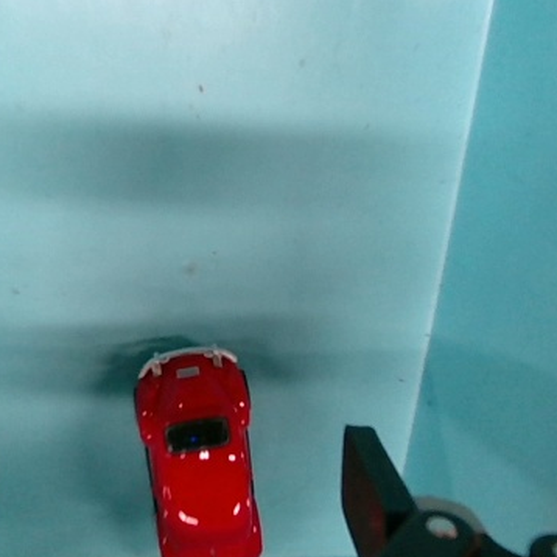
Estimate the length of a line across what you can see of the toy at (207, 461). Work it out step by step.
Real size ~ 3.9 cm
Opposite edges: (148, 466), (249, 458)
Size in the image = sqrt((249 - 148)**2 + (466 - 458)**2) = 101 px
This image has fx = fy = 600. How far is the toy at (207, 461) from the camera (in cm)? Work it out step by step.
Depth = focal length * real size / size in the image = 600 * 3.9 / 101 = 23.2 cm
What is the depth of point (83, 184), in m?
0.227
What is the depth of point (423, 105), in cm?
23.5
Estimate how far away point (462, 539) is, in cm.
10.1
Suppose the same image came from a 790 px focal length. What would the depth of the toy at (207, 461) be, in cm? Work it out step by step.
Depth = focal length * real size / size in the image = 790 * 3.9 / 101 = 30.5 cm
